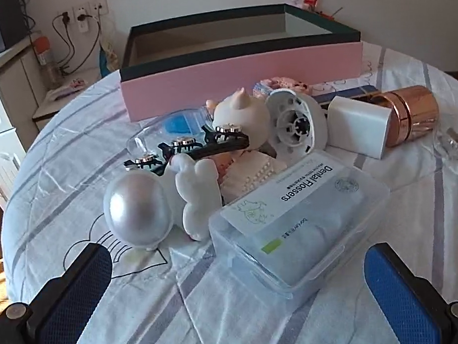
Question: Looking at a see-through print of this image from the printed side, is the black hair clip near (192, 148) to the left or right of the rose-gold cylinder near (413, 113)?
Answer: left

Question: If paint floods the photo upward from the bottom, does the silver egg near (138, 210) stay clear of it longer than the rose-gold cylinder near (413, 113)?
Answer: no

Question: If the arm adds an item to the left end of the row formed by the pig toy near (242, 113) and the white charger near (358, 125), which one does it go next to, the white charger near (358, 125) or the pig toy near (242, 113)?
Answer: the pig toy

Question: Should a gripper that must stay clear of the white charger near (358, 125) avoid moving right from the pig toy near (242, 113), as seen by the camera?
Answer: yes

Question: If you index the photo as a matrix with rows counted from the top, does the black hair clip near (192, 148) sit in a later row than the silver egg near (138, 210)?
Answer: no

